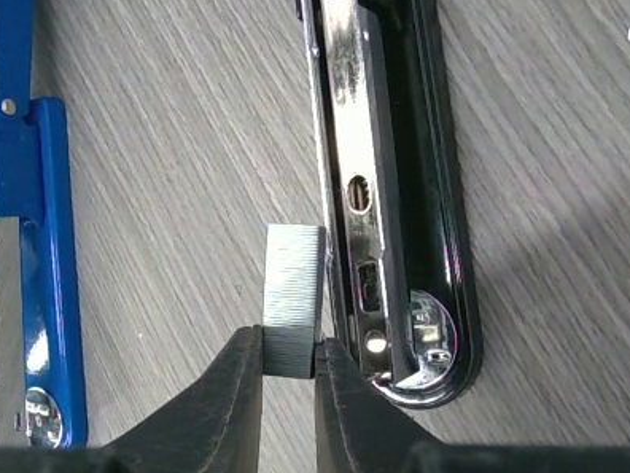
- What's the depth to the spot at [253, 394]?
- Around 10.9 cm
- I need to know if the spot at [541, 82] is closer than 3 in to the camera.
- No
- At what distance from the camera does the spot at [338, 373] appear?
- Around 11.3 cm
